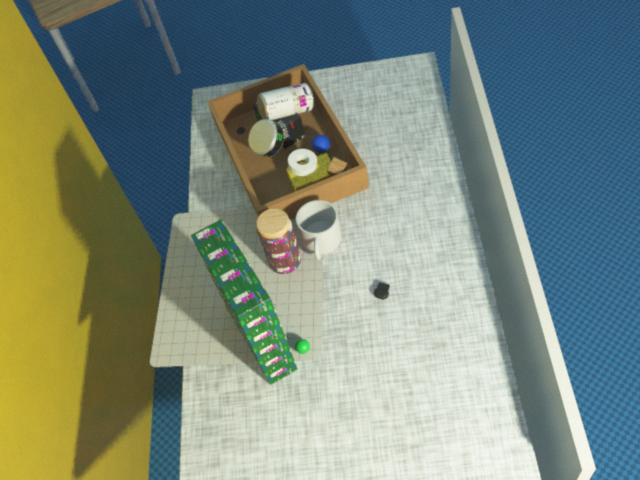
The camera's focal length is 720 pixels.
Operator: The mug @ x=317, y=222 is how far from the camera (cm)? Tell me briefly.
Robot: 162 centimetres.
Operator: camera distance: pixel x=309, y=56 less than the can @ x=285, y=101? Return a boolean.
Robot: false
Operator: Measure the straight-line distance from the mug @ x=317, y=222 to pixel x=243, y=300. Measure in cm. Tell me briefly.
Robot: 46 centimetres or so.
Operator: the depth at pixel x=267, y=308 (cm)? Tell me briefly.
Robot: Somewhere near 121 centimetres.
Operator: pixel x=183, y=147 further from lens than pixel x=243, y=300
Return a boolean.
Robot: true
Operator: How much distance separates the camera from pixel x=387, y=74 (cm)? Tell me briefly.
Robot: Maybe 186 centimetres.
